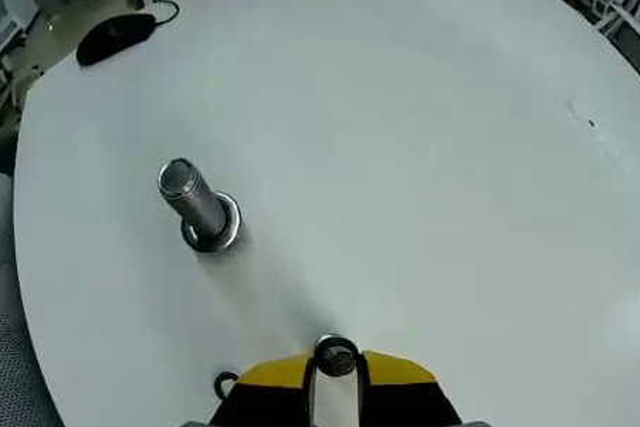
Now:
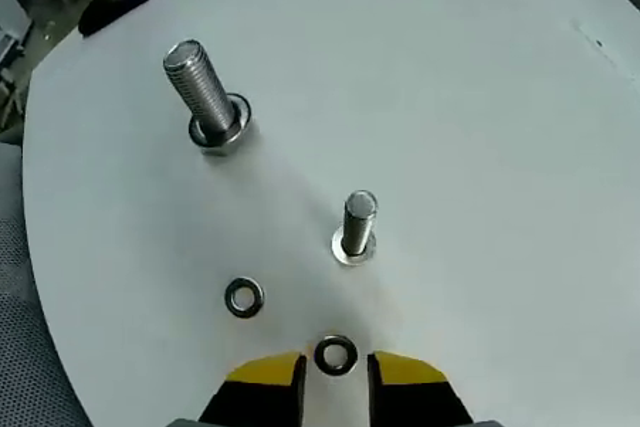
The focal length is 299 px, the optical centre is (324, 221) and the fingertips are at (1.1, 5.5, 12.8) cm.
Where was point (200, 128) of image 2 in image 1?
[193, 231]
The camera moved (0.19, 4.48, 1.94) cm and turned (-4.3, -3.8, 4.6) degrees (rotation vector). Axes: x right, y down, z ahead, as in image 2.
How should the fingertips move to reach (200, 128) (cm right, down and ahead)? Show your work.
Same point in image 1: (193, 231)
Lens distortion: too large to triangulate
Estimated depth ≈ 13.6 cm
Right of the camera ≈ -6.2 cm
Down from the camera ≈ -4.7 cm
Offset = (right, down, depth) − fingertips = (-6.2, -4.7, 13.6) − (1.1, 5.5, 12.8) = (-7.3, -10.2, 0.8) cm
Between the fingers? no
